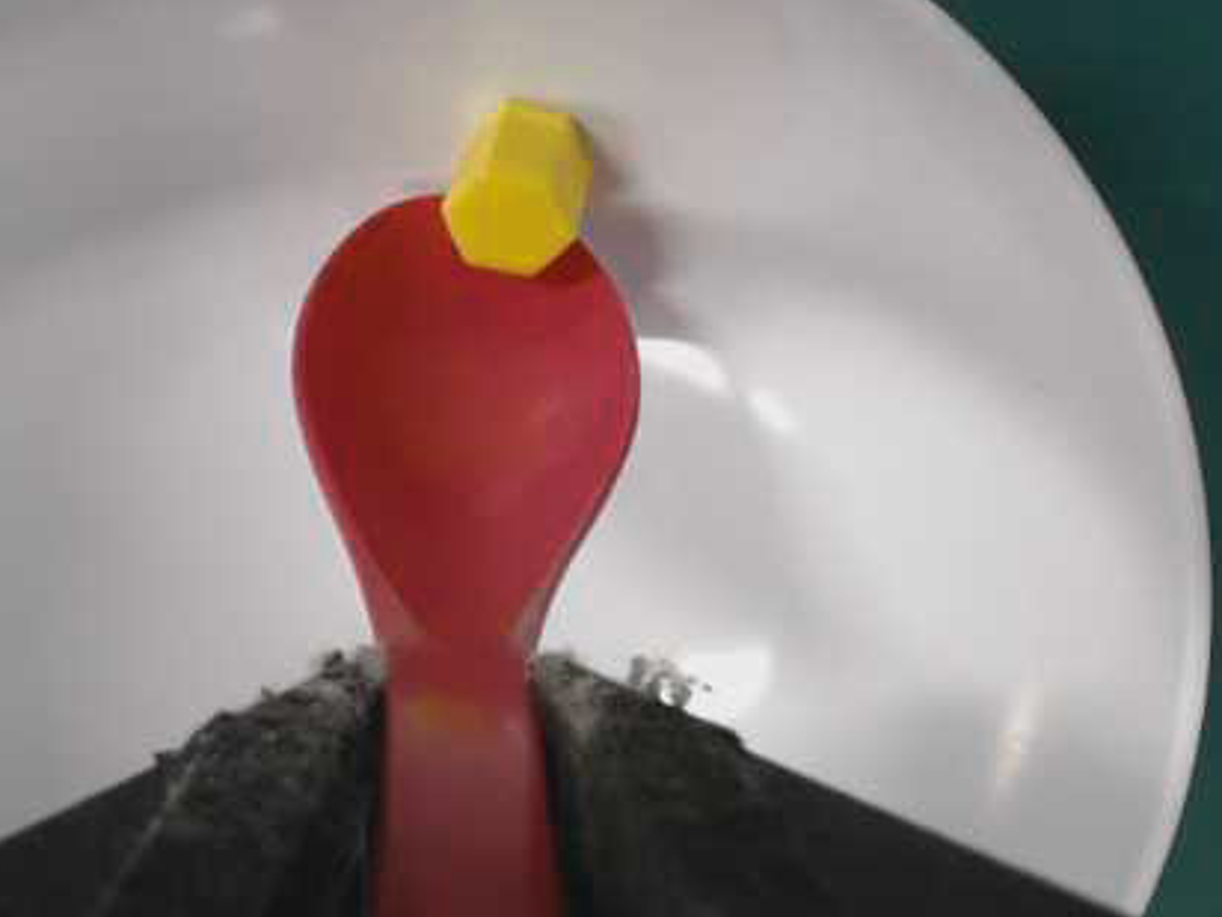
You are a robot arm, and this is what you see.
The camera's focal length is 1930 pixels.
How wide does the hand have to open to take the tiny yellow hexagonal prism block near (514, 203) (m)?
0.014 m
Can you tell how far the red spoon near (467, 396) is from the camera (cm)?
18.5 cm
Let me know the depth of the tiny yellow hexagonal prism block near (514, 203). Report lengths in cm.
19.9 cm
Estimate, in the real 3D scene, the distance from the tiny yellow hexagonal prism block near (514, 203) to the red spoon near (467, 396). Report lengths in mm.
27 mm
